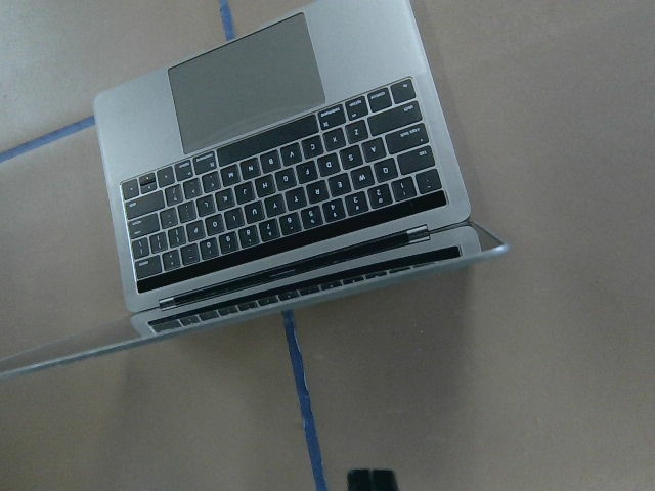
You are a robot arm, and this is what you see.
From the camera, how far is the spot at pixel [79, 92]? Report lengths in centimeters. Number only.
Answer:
47.4
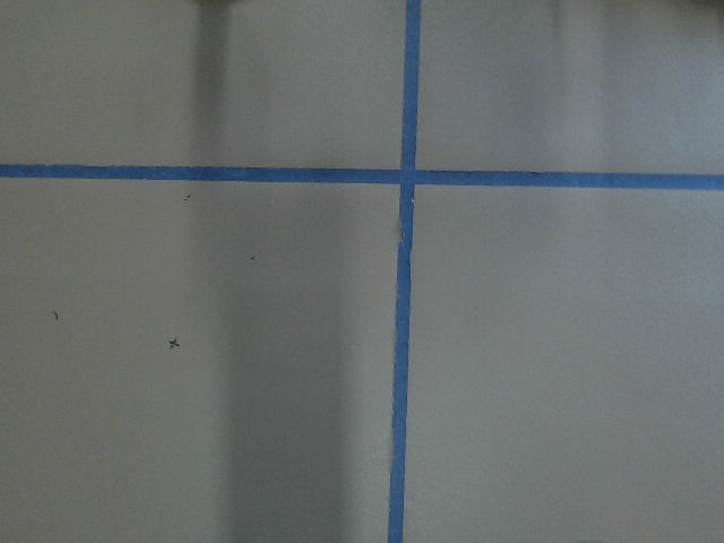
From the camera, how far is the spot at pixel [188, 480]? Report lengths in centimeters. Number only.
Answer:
38.1
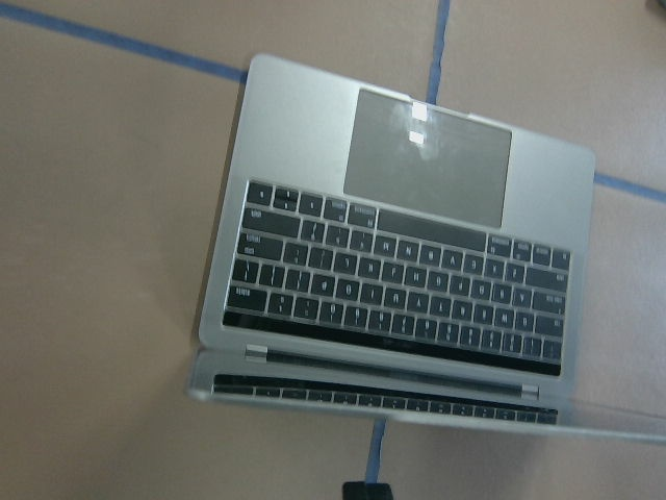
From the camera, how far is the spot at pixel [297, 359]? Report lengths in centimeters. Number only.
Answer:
34.7
